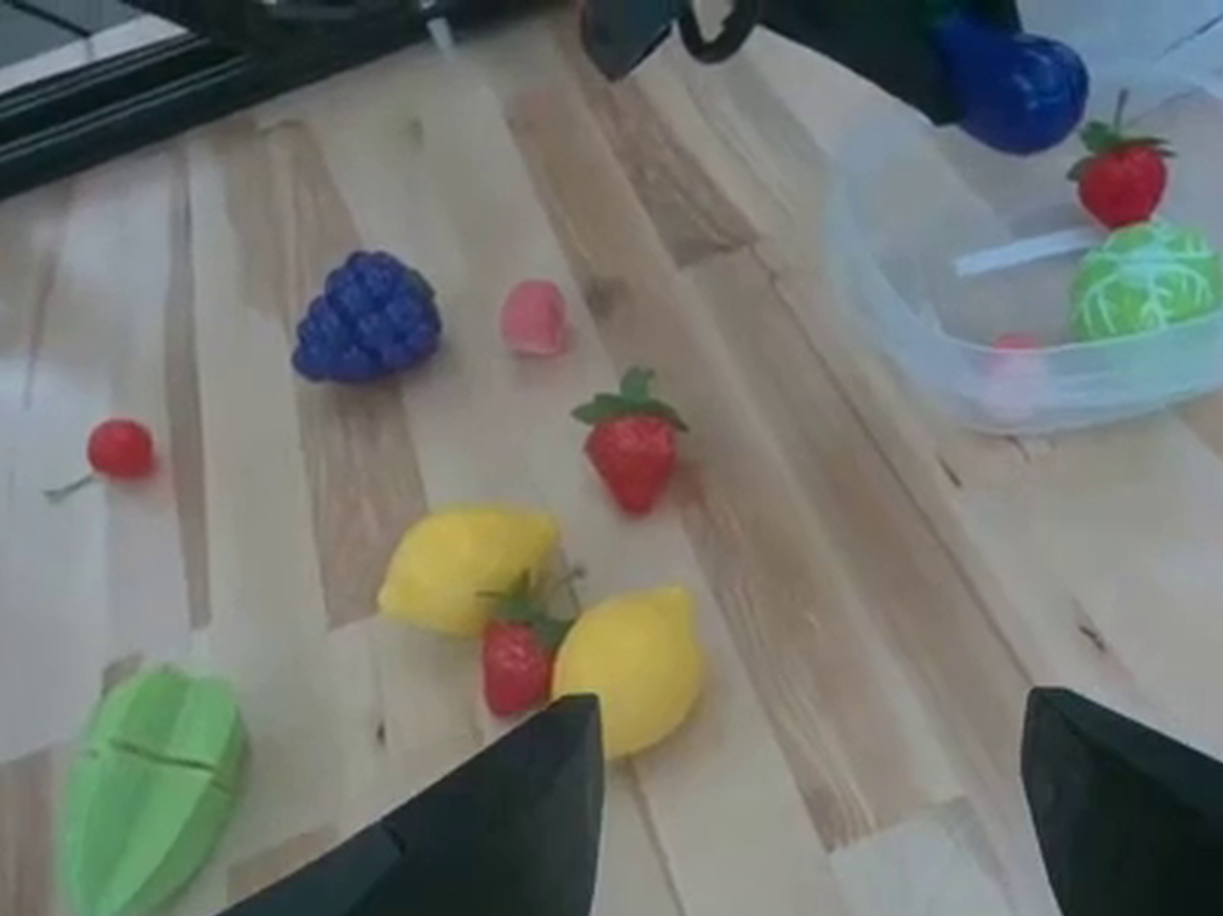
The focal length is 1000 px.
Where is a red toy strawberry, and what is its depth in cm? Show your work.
Location: (632, 439)
Edges: (604, 392), (664, 485)
Size in the image = sqrt((664 - 604)^2 + (485 - 392)^2) = 111 px
Actual size: about 3.9 cm
Depth = focal length * actual size / size in the image = 1000 * 3.9 / 111 = 35.1 cm
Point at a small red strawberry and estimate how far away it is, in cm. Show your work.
Location: (522, 629)
Edges: (502, 714), (536, 593)
Size in the image = sqrt((536 - 502)^2 + (714 - 593)^2) = 126 px
Actual size: about 4.0 cm
Depth = focal length * actual size / size in the image = 1000 * 4.0 / 126 = 31.7 cm
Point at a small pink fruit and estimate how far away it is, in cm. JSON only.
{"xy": [537, 304], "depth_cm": 41.4}
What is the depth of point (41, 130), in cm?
59.5
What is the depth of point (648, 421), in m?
0.35
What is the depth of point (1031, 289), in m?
0.39
